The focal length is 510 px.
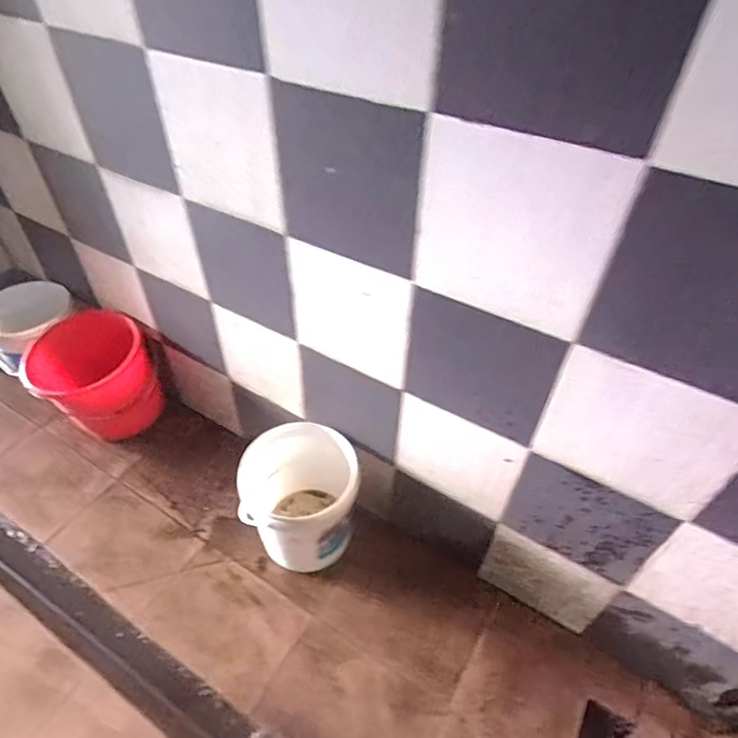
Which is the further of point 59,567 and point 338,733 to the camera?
point 59,567

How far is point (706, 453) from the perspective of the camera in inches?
32.84

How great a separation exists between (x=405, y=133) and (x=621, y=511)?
82.3 cm

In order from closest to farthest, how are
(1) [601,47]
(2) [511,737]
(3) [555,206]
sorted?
(1) [601,47]
(3) [555,206]
(2) [511,737]

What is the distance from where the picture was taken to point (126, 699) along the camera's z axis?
1255 mm

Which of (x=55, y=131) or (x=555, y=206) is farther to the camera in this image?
(x=55, y=131)

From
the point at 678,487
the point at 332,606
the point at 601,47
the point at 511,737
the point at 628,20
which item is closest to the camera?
the point at 628,20

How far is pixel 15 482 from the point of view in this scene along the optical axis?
1.675 m

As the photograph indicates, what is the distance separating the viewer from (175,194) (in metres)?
1.157

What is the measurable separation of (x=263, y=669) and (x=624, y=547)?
0.930 metres

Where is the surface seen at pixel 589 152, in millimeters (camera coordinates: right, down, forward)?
(287, -282, 659)

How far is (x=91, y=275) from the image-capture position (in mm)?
1643

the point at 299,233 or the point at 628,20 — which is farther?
the point at 299,233

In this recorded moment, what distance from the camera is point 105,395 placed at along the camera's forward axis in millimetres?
1666

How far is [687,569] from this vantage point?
1004 mm

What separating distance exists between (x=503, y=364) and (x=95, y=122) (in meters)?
1.051

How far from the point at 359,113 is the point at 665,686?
145.0 cm

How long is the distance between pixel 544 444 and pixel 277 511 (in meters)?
0.885

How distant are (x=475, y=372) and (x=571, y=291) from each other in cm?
26.6

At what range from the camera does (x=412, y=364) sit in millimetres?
1088

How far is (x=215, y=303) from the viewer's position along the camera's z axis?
1358 mm

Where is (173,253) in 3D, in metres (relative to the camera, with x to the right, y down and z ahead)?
(-0.505, -0.299, 1.310)

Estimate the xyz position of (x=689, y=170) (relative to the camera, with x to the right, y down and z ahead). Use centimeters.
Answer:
(38.4, -23.8, 60.6)
